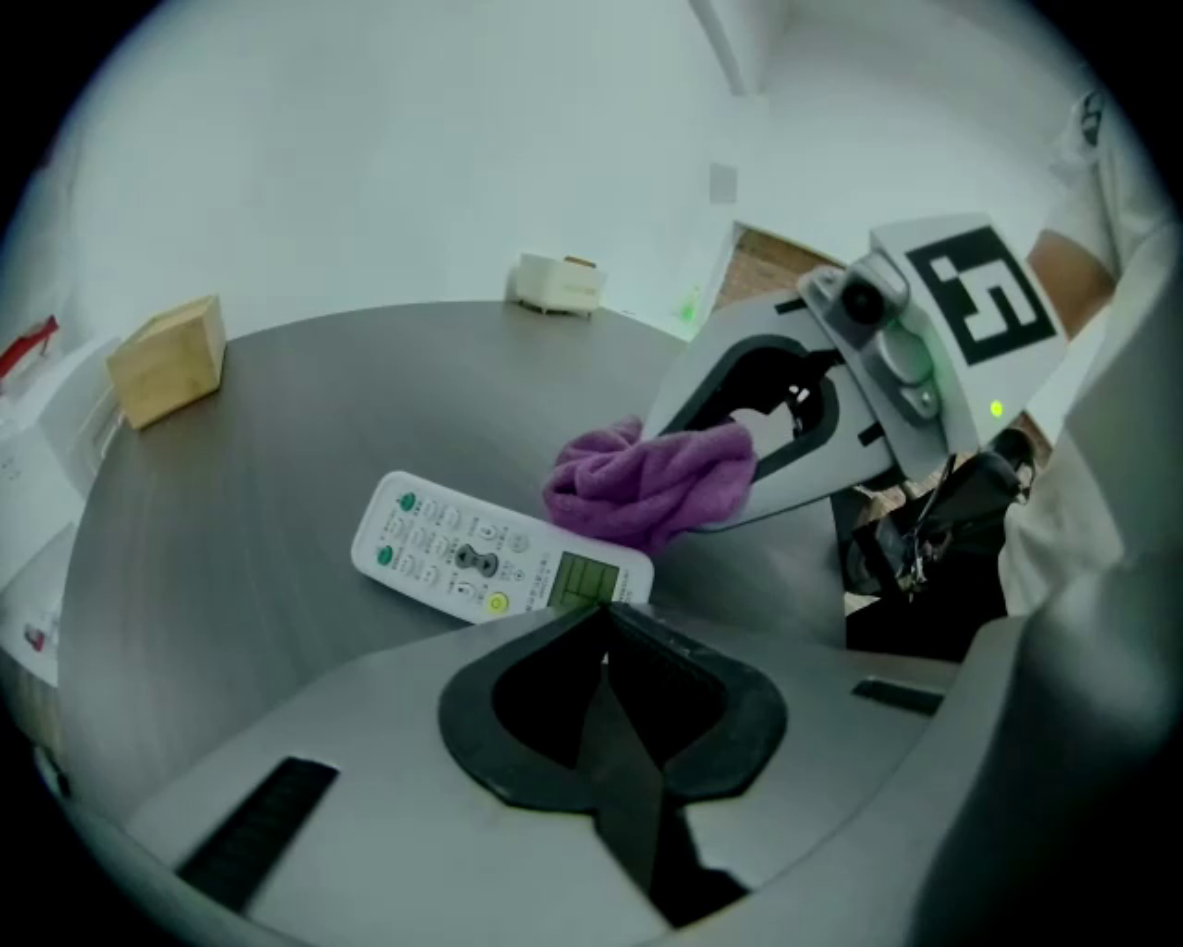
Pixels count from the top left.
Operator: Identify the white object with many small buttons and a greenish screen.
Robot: A remote control
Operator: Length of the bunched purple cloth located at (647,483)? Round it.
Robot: 8 centimeters
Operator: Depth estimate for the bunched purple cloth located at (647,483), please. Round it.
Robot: 10 centimeters
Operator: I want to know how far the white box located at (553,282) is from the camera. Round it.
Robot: 57 centimeters
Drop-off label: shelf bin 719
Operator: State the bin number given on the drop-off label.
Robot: Bin 719
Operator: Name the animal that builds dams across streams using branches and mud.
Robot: The beaver
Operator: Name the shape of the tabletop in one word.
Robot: Round
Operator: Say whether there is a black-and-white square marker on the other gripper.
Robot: Yes, there is.
